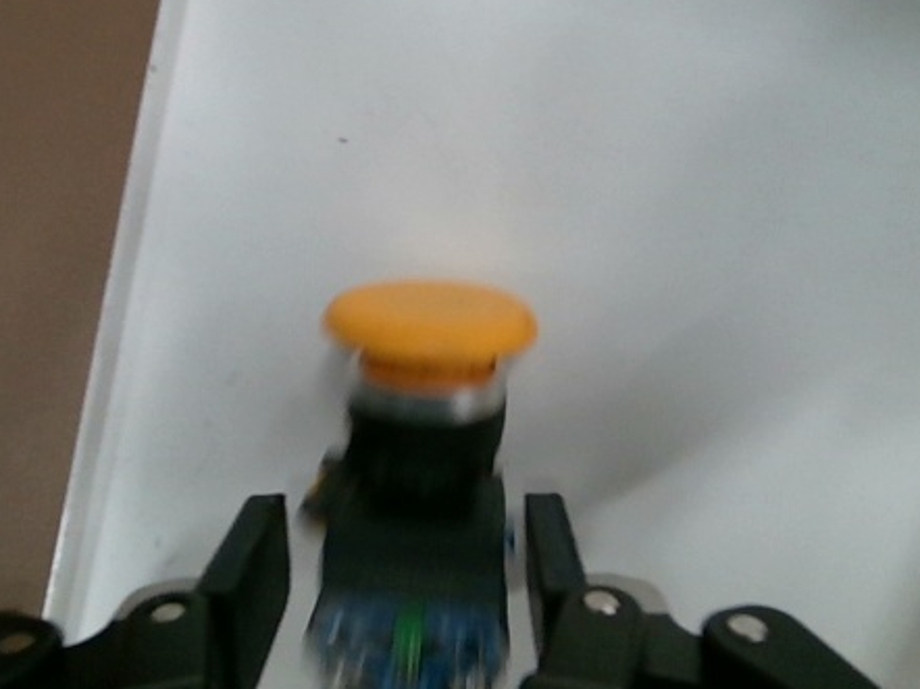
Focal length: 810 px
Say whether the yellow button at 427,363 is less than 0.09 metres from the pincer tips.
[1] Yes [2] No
1
